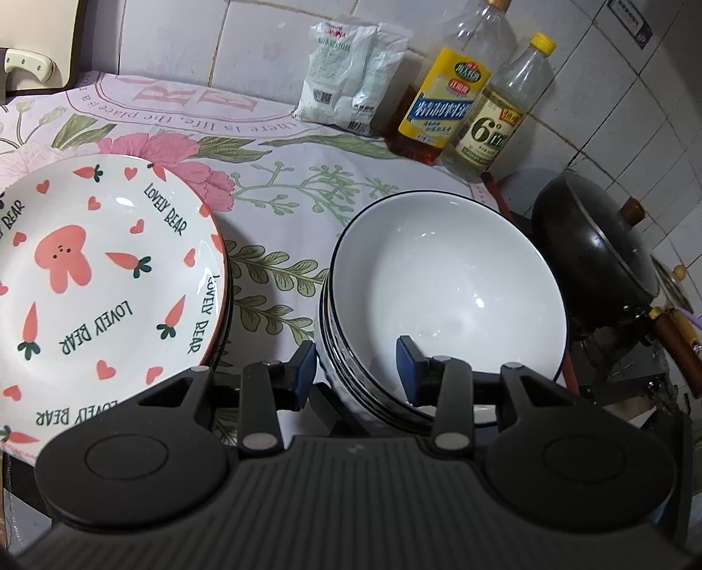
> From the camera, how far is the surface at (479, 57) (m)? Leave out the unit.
0.31
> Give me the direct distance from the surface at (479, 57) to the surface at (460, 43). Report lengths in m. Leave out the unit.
0.03
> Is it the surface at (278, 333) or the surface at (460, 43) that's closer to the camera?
surface at (278, 333)
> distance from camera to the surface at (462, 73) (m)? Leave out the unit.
0.32
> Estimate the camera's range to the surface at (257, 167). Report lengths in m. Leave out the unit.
0.30
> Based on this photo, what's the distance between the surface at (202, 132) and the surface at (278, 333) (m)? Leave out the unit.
0.24
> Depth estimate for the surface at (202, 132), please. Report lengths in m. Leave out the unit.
0.30
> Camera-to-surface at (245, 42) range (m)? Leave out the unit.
0.33
